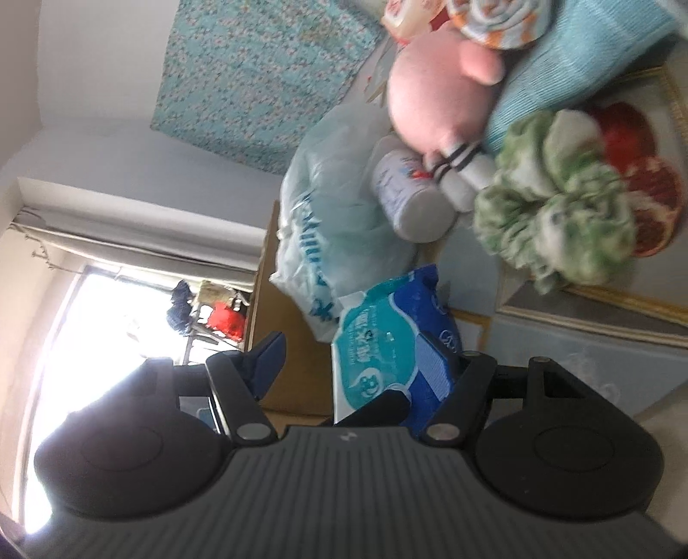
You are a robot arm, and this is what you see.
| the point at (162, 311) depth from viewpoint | 119.0 inches |
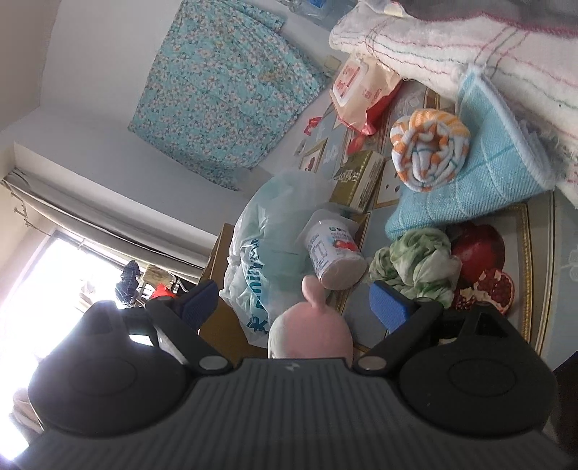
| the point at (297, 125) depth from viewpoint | 74.1 inches |
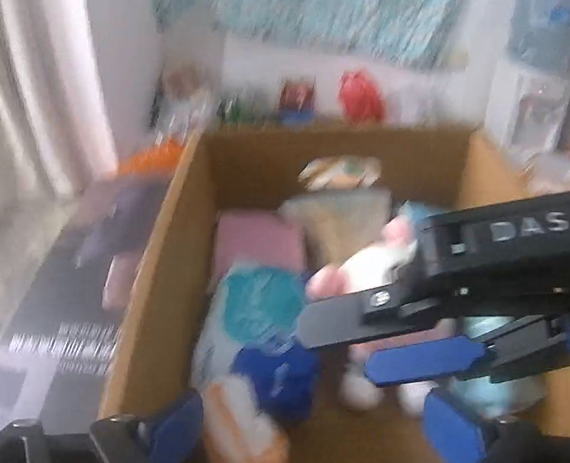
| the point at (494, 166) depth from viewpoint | 15.0 inches |
